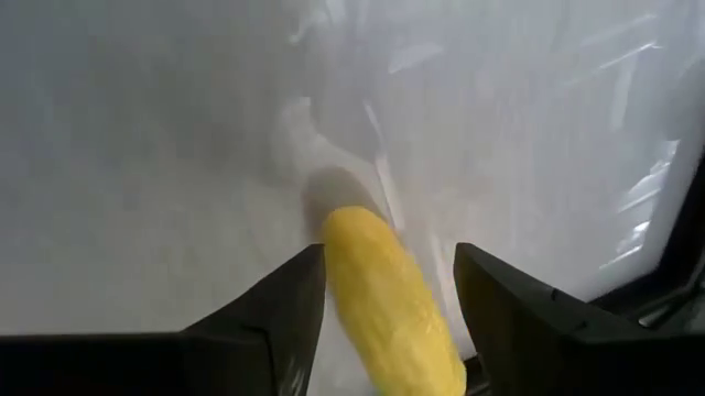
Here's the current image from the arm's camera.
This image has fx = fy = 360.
The image puts the long yellow toy vegetable near x=388, y=296 at a depth of 0.12 metres.
The camera is separated from the point at x=148, y=107 by 0.10 metres.
The point at x=294, y=105 is at a depth of 0.11 metres.
In this image, the depth of the point at x=557, y=355 is roughly 0.06 metres.
The Euclidean distance from the point at x=275, y=204 to the point at x=537, y=70 measures 0.10 metres.
The point at x=275, y=204 lies at roughly 0.12 metres from the camera.
